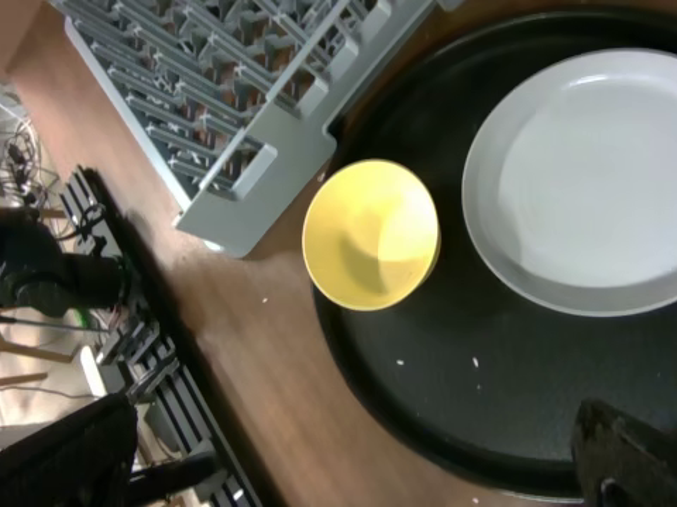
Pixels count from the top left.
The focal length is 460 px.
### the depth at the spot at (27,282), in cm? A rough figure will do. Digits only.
43

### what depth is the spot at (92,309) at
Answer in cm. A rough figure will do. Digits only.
52

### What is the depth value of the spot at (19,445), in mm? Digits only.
71

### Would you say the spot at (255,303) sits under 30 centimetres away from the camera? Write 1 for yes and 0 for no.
0

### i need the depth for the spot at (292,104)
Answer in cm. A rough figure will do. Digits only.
39

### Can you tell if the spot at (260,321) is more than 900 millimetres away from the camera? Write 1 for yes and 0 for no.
0

